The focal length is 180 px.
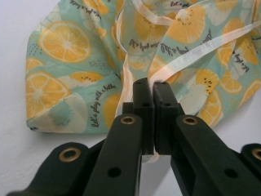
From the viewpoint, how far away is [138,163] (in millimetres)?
55

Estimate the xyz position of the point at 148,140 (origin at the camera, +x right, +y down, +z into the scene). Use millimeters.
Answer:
(9, 21, 87)

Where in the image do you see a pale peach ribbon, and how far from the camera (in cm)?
(192,55), 15.5 cm

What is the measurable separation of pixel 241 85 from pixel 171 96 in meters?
0.146

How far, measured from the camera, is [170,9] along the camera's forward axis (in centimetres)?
18.2

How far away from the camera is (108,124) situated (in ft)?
0.504

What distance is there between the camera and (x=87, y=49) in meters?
0.200

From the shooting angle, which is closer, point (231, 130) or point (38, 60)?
point (38, 60)

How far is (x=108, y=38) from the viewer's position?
0.189 m

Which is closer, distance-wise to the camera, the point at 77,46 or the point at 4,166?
the point at 4,166

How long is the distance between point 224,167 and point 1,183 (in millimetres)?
147

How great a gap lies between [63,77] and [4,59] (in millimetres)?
70

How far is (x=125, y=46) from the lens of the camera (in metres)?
0.172

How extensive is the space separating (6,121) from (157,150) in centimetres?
13.2

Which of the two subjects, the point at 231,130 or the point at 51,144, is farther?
the point at 231,130

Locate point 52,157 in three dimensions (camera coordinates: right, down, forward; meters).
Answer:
(-0.026, 0.020, 0.060)

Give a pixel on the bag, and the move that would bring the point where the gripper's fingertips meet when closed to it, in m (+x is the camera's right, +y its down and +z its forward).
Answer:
(70, 61), offset (-0.070, -0.033, 0.076)

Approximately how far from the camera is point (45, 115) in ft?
0.434

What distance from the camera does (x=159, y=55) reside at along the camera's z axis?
140mm
